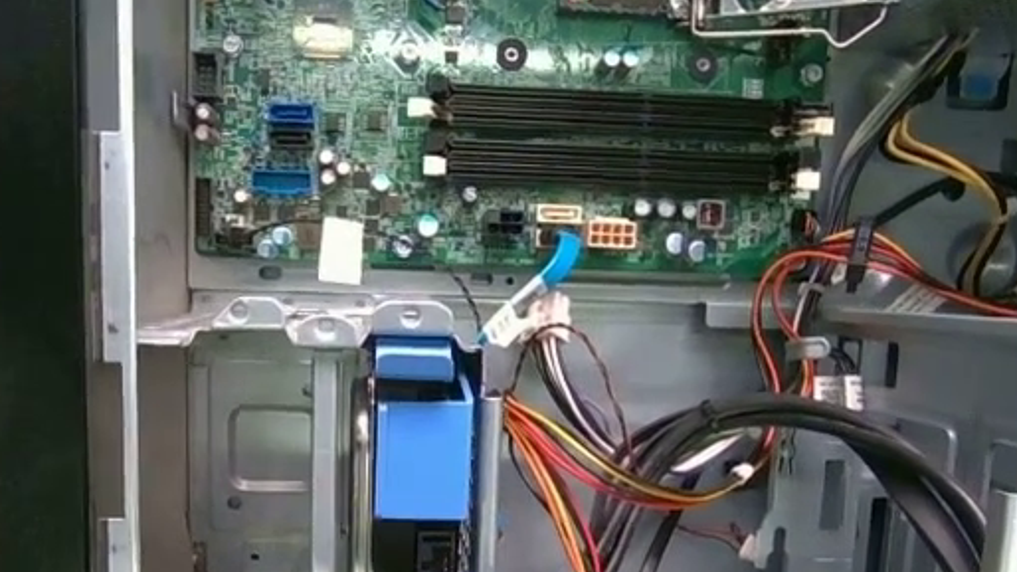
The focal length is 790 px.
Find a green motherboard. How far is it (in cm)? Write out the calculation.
Pixel: (463, 72)
Endpoints: (194, 69), (825, 86)
Size in pixels = √((825 − 194)² + (86 − 69)²) = 631 px
True size ≈ 24.0 cm
Depth = focal length × true size / size in pixels = 790 × 24.0 / 631 = 30.0 cm
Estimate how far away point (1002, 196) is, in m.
0.261
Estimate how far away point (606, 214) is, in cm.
30.1
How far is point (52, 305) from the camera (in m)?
0.146
